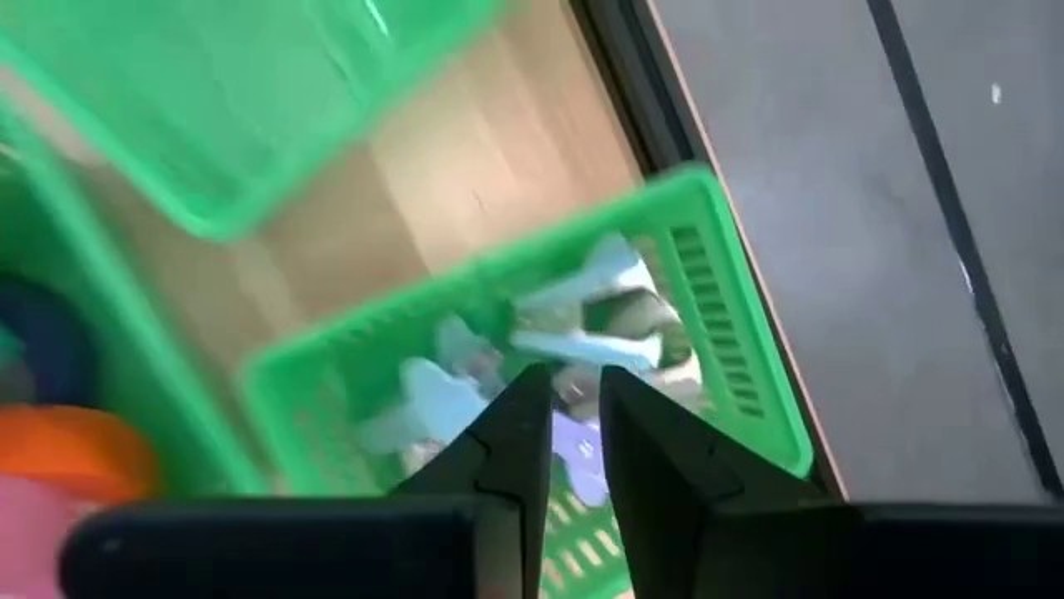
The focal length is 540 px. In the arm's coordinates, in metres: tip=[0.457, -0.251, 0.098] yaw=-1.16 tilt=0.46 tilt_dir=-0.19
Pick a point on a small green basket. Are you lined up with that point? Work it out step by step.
Small green basket: at (323, 376)
Spot straight below the gripper: (498, 357)
Error right in the image ≈ -0.058 m
Error up in the image ≈ -0.006 m
Image right, in the arm's axes = (cos(yaw), sin(yaw)) = (cos(-1.16), sin(-1.16)) = (0.399, -0.917)
Image up, in the arm's axes = (-sin(yaw), cos(yaw)) = (0.917, 0.399)
Move = error right × image right + error up × image up = -0.058 × (0.399, -0.917) + (-0.006) × (0.917, 0.399) = (-0.029, 0.051) m
New position = tip + move = (0.457, -0.251) + (-0.029, 0.051) = (0.428, -0.200) m
Distance to move = √((-0.029)² + 0.051²) = 0.059 m
Lined up (within 0.02 m)? 0.059 ≥ 0.02, so no
